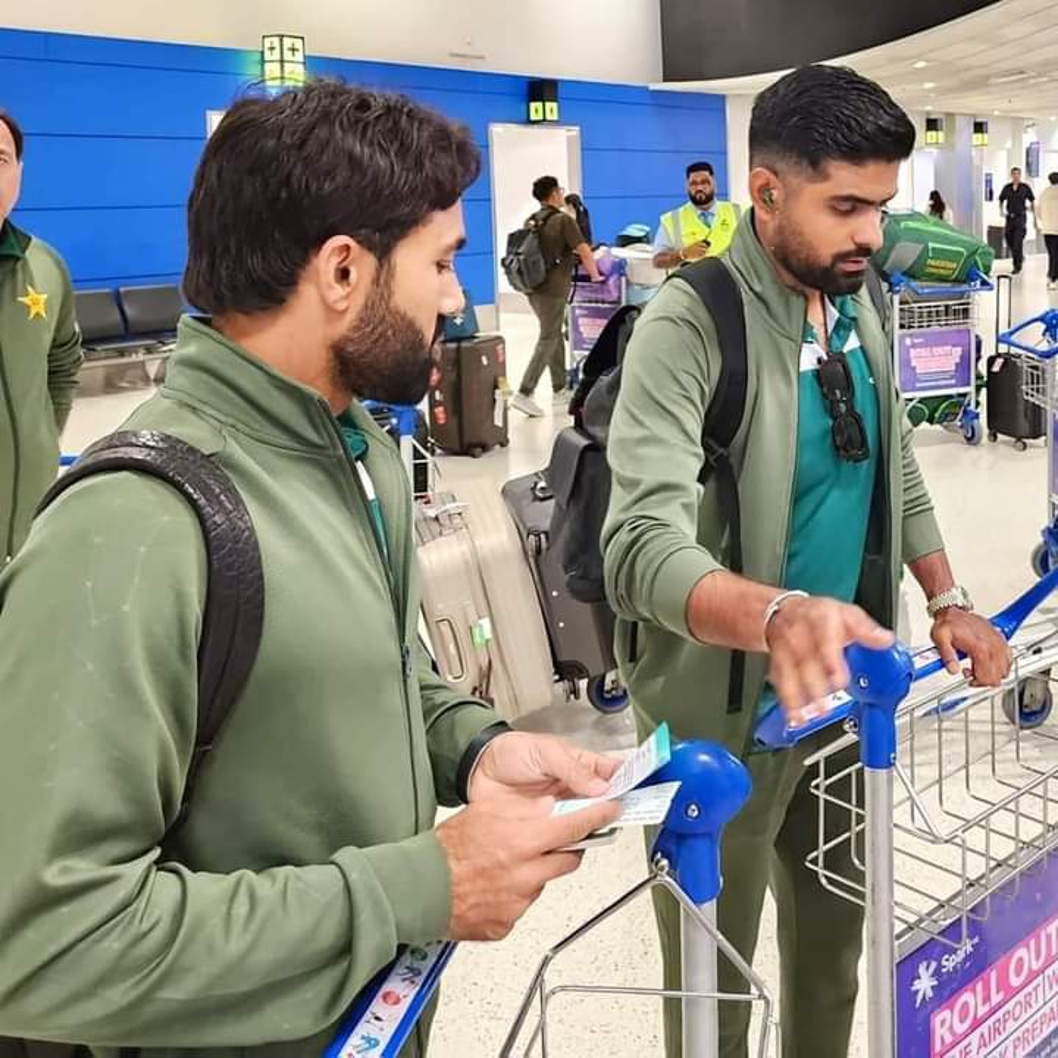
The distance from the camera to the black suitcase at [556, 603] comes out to 13.0 feet.
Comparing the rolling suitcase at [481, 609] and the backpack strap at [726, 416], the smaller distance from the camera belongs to the backpack strap.
